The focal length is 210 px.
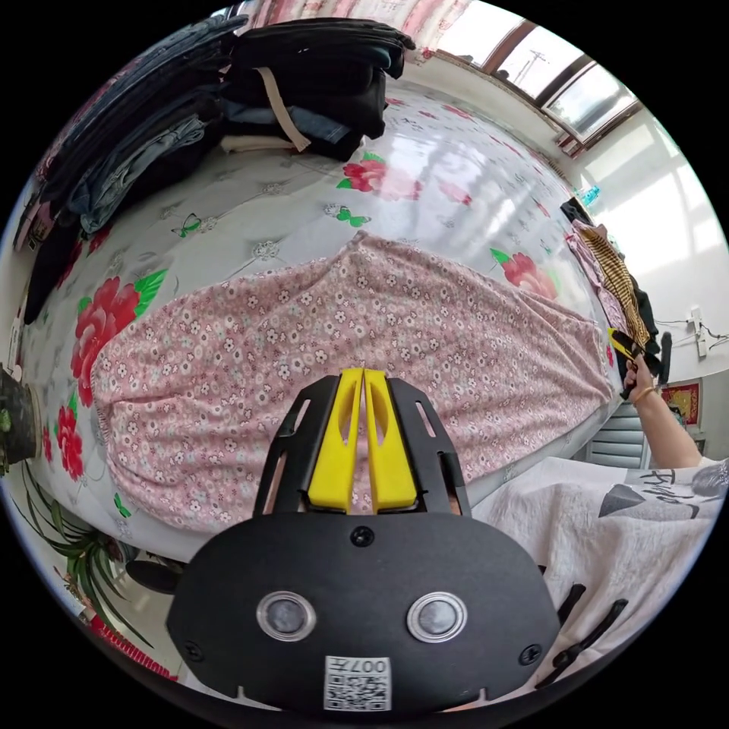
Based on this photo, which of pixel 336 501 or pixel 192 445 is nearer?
pixel 336 501

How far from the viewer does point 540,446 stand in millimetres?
276

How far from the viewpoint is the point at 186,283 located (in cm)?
21.5

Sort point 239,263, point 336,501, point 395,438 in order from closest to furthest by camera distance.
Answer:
1. point 336,501
2. point 395,438
3. point 239,263

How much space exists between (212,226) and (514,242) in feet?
2.009

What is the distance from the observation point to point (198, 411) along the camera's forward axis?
18.3 cm

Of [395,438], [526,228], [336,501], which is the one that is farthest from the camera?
[526,228]

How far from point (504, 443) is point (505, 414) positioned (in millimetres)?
43

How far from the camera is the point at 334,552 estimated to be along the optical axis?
0.139 feet

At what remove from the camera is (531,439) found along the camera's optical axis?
27.8 cm

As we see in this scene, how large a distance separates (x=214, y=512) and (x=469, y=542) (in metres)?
0.237

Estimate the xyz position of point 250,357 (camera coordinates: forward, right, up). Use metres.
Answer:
(0.210, -0.125, 0.015)

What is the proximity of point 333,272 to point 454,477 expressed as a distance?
9.65 inches

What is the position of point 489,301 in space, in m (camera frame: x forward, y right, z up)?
(0.291, 0.190, 0.108)

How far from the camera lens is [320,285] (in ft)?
0.773

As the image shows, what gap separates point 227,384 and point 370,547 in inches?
8.60

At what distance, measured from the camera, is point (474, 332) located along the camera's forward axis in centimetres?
28.0

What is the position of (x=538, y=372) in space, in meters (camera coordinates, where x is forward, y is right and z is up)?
(0.300, 0.296, -0.002)

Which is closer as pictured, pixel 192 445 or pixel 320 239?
pixel 192 445

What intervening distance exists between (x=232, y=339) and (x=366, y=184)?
14.25 inches

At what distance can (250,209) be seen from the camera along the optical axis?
0.251 metres

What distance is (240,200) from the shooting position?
0.250 meters

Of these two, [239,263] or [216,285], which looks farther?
[239,263]
